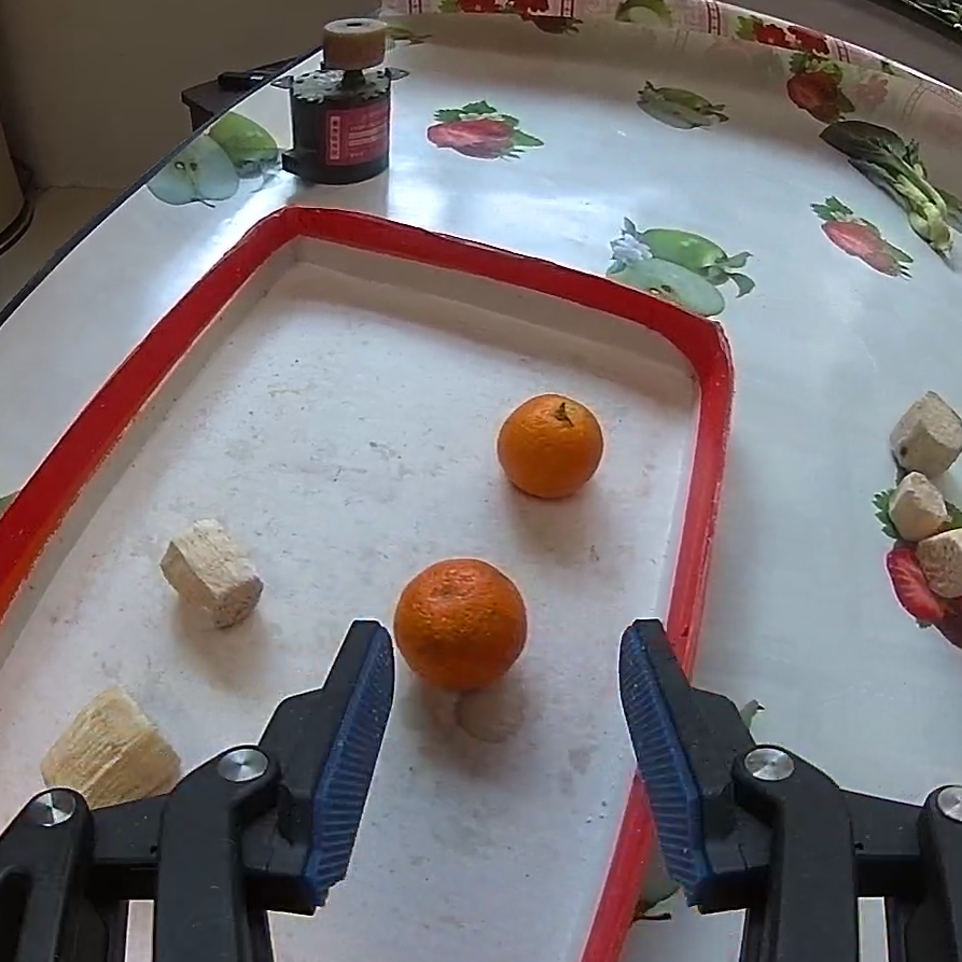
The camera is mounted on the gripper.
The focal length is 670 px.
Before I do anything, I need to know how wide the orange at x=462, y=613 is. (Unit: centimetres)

approximately 4 cm

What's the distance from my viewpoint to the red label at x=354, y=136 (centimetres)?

approximately 33 cm

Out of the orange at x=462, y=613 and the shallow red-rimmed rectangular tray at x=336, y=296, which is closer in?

the orange

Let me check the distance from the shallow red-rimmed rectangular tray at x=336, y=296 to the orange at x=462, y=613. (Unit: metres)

approximately 0.17 m

